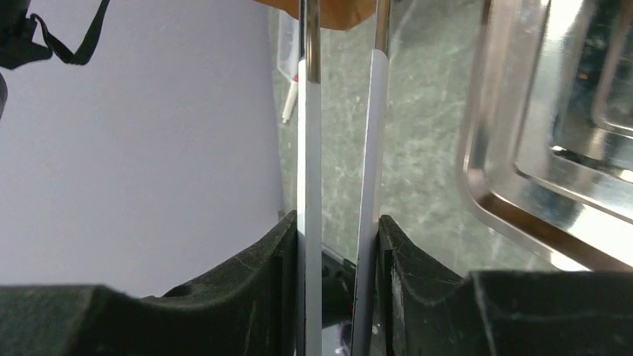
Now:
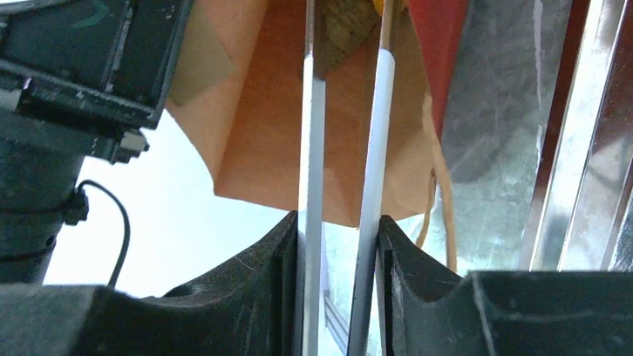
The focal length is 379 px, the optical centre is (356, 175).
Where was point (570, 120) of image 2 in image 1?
out of view
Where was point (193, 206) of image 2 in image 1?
[139, 117]
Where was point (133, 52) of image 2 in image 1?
out of view
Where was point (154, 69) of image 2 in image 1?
out of view
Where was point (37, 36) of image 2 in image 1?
out of view
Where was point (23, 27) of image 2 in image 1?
out of view
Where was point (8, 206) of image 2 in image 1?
out of view
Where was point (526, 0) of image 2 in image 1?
out of view
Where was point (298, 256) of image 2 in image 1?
on the gripper
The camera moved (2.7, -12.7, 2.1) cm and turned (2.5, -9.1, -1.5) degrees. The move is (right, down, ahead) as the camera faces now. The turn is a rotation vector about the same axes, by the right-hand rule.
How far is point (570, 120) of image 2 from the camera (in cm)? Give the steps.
Same point in image 1: out of view, so can't triangulate
Depth by eye ≈ 19.1 cm
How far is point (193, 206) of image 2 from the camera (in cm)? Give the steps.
Same point in image 1: (139, 117)
Lens distortion: small
Without the rotation = (139, 117) rotated by (-2.5, 9.1, 1.5) degrees = (215, 133)
Disparity in y = 133 - 206 = -73 px
Pixels from centre = 133 - 175 = -42 px
Depth = (focal length · move down - pixels from centre · move ahead) / disparity = (379 · (-12.7) - (-42) · 2.1) / (-73) = (-4813.3 - (-88.2)) / (-73) = -4725.1 / (-73) = 64.7 cm
